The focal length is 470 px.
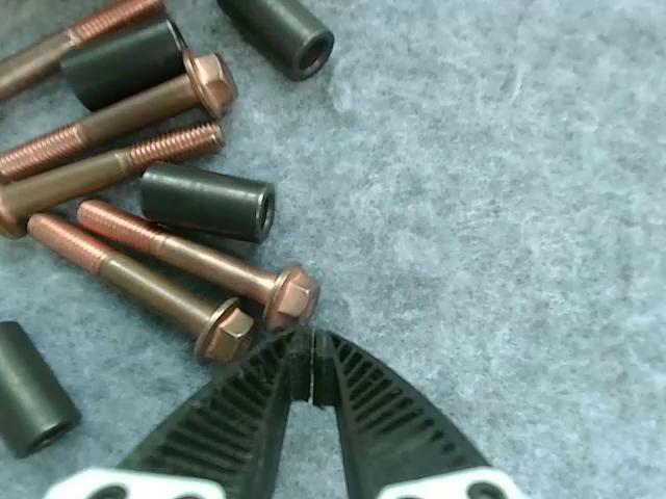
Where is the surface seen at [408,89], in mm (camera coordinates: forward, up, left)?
(146, 50, -20)

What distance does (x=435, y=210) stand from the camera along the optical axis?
14.0cm

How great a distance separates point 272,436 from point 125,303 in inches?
2.82

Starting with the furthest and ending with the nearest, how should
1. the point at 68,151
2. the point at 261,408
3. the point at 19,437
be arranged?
the point at 68,151 → the point at 19,437 → the point at 261,408

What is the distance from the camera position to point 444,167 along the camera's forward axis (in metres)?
0.142

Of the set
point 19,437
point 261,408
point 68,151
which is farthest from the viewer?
point 68,151

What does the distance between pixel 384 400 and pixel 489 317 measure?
2.03 inches

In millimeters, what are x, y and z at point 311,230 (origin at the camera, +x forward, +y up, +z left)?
(141, 6, 10)

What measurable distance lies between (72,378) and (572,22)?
0.186 metres

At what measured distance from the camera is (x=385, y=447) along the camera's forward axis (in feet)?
0.280

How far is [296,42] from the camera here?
135 millimetres

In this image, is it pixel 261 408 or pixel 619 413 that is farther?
pixel 619 413

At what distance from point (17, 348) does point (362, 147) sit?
4.43 inches

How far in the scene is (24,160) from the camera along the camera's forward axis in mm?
140

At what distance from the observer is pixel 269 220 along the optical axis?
0.137 meters

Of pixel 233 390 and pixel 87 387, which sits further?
pixel 87 387

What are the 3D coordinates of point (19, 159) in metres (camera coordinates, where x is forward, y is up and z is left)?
(0.140, 0.027, 0.097)

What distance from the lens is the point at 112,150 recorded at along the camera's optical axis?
0.139 metres

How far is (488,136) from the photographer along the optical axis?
0.469 feet

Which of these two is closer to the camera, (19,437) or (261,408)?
(261,408)

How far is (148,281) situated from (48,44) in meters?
0.081

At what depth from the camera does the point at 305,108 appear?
0.146 metres
